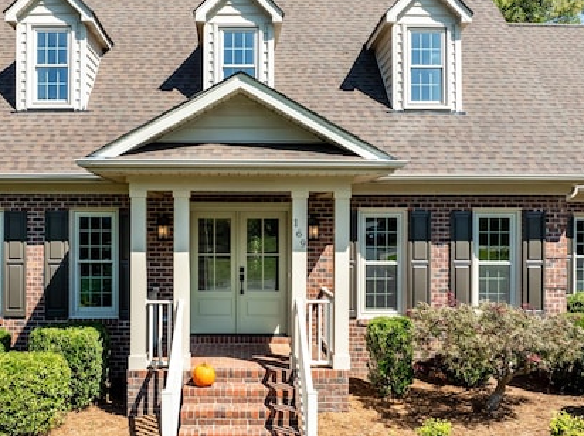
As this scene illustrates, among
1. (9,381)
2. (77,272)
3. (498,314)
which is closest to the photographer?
(9,381)

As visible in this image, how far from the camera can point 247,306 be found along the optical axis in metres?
10.0

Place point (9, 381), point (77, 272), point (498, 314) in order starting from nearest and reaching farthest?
point (9, 381) < point (498, 314) < point (77, 272)

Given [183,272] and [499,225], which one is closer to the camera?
[183,272]

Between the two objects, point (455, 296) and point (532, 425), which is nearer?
point (532, 425)

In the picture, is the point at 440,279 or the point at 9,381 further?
the point at 440,279

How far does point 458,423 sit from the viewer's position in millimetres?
8022

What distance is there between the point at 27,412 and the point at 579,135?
12410 millimetres

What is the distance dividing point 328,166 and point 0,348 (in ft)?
19.7

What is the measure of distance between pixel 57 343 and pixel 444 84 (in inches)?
338

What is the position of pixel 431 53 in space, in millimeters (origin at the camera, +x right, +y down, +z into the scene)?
(2729, -3257, 11290)

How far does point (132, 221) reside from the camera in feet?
26.4

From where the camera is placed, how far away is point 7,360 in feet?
22.9

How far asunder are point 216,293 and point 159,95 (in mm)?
4178

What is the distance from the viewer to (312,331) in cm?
902

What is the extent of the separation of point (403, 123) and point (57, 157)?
257 inches

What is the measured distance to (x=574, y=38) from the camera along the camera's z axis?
15.7 m

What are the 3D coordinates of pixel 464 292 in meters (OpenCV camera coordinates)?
(3.11, 1.36, 10.33)

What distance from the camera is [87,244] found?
383 inches

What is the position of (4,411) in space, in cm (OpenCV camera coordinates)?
(-365, 247, 665)

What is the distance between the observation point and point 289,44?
1231cm

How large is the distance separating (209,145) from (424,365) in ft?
17.8

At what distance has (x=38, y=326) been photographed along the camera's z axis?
9375 mm
